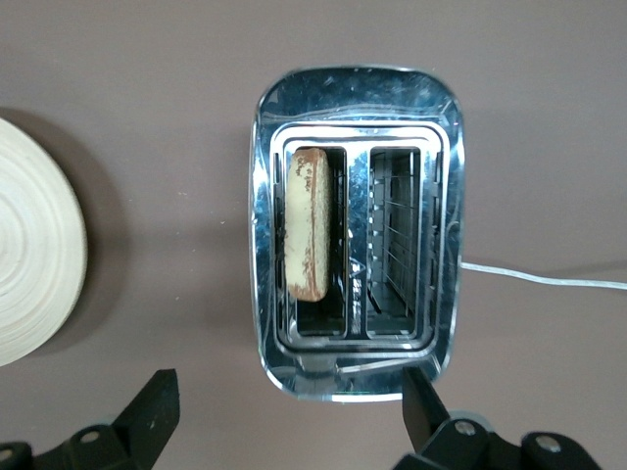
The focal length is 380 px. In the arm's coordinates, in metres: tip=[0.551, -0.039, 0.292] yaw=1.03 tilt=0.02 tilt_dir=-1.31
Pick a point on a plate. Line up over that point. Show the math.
Plate: pixel (42, 224)
Spot straight below the gripper: (307, 254)
Gap right in the image ≈ -0.300 m
Gap up in the image ≈ 0.043 m
Image right, in the arm's axes = (cos(yaw), sin(yaw)) = (cos(1.03), sin(1.03)) = (0.515, 0.857)
Image up, in the arm's axes = (-sin(yaw), cos(yaw)) = (-0.857, 0.515)
Move = gap right × image right + gap up × image up = -0.300 × (0.515, 0.857) + 0.043 × (-0.857, 0.515) = (-0.191, -0.235) m
Target = tip + move = (0.551, -0.039) + (-0.191, -0.235) = (0.360, -0.274) m
Length of the move = √((-0.191)² + (-0.235)²) = 0.303 m
Lined up before the move (within 0.02 m)? 0.303 ≥ 0.02, so no
